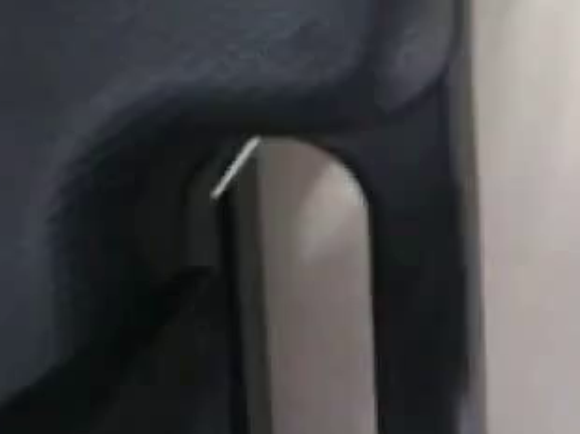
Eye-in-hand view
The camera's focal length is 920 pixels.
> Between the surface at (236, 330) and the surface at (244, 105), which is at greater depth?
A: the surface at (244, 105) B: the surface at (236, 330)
B
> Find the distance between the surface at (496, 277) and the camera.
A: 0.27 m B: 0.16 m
B
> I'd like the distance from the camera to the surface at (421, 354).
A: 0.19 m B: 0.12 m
B
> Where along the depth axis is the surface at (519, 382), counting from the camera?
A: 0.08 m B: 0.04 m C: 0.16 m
C
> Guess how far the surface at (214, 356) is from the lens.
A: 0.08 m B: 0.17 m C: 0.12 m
C
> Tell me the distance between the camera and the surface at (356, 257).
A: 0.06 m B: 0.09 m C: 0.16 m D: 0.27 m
C
